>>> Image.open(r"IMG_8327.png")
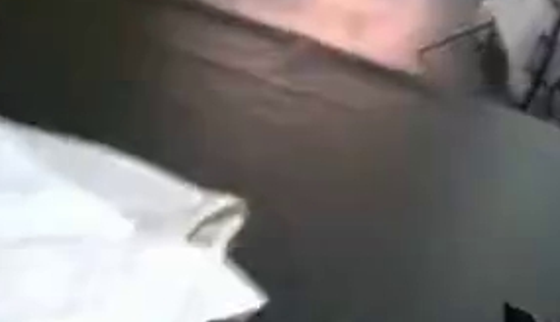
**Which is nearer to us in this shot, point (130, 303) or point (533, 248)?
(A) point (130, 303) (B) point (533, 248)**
A

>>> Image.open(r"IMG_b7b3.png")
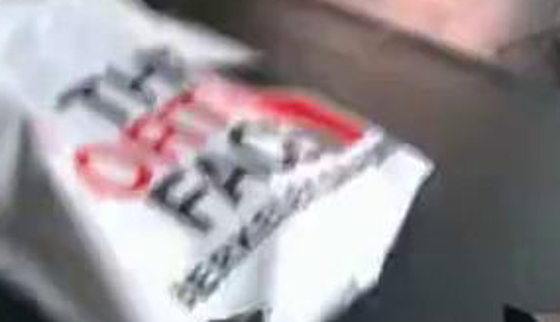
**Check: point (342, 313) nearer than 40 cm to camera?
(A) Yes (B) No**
A

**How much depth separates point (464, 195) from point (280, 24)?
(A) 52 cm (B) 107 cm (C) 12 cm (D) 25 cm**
C

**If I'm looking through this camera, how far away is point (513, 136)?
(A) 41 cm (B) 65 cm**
A

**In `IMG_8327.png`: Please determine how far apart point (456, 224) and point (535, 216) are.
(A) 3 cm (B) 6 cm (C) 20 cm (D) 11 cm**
B

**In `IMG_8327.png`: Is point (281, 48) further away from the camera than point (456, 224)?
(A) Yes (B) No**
A

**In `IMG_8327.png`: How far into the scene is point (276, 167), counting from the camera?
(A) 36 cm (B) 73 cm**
A

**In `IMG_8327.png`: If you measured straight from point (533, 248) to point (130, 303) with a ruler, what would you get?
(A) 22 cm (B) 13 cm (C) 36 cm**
A

